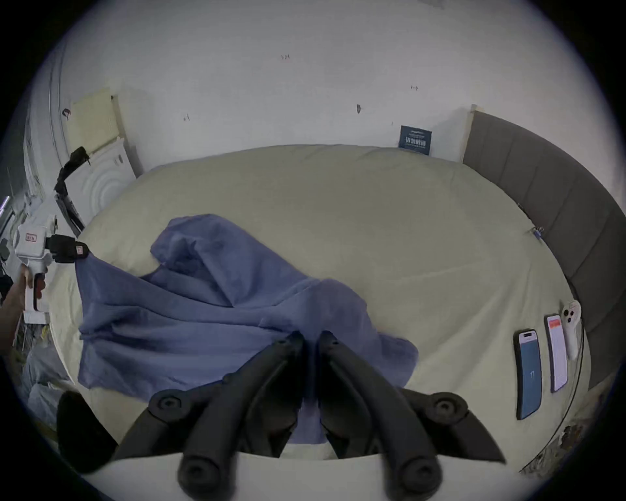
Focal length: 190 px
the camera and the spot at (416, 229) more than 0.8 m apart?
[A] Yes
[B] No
B
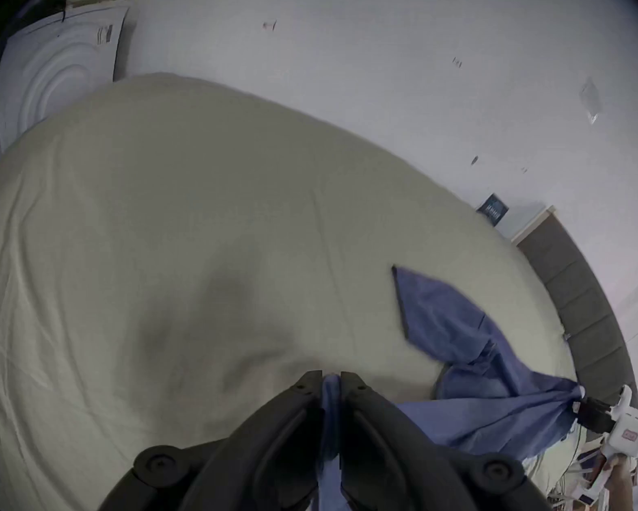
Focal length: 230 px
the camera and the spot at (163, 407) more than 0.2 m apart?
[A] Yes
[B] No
B
